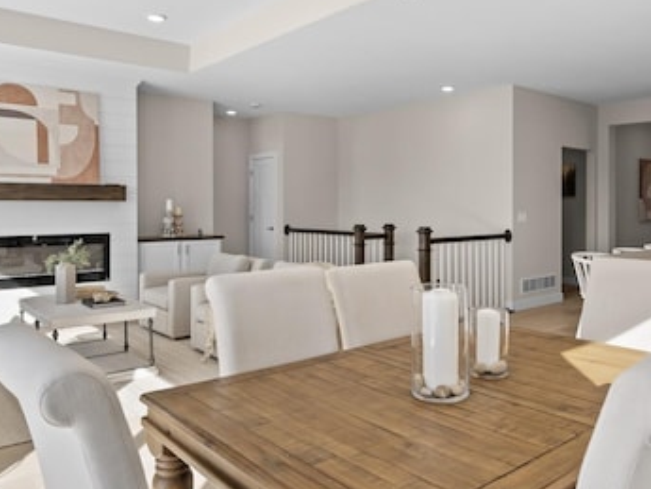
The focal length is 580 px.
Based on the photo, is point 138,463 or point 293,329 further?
point 293,329

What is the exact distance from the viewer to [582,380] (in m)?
1.55

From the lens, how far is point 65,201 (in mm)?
6117

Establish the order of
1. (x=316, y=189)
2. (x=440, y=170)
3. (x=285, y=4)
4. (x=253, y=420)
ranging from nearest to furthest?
1. (x=253, y=420)
2. (x=285, y=4)
3. (x=440, y=170)
4. (x=316, y=189)

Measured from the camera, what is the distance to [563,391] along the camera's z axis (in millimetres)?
1463

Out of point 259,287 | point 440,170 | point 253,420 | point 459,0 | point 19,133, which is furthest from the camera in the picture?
point 440,170

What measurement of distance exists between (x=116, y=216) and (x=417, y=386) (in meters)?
5.56

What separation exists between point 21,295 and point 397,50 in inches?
170

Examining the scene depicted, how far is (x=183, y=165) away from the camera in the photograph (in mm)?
7437

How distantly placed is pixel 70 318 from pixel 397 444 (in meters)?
3.49

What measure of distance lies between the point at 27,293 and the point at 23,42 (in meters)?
2.42

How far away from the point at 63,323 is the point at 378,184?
505cm

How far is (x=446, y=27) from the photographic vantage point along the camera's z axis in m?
4.28

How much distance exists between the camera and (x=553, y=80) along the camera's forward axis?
5948 millimetres

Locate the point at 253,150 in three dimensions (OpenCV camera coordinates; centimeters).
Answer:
(-107, -147, 900)

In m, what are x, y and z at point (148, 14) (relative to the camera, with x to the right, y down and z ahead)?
(-1.48, -1.95, 4.94)

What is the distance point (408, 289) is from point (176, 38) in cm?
437

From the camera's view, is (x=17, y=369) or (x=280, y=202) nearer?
(x=17, y=369)

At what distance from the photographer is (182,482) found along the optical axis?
1.54 metres

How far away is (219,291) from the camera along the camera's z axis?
1.92 m

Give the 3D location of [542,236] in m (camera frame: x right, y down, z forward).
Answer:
(2.64, -0.09, 6.79)

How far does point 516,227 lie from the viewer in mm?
6425

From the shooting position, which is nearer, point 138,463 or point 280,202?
point 138,463
